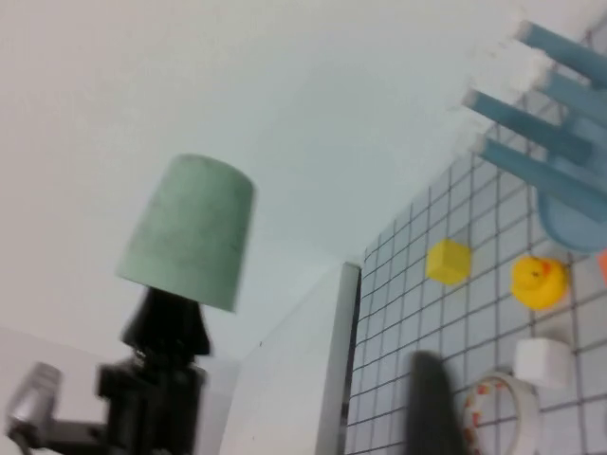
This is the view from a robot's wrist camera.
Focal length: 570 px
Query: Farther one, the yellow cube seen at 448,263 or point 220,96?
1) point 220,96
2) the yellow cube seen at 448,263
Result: 1
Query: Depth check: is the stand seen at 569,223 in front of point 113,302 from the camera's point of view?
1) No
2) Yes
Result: 2
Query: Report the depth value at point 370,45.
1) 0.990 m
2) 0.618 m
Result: 2
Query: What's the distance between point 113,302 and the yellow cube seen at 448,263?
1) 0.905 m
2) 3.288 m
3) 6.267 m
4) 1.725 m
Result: 1
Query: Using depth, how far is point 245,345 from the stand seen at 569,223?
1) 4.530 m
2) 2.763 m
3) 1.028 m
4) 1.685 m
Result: 3
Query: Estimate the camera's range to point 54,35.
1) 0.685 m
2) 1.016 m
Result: 1
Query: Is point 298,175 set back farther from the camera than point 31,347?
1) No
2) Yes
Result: 1
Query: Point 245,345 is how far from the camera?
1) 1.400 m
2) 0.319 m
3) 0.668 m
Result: 1
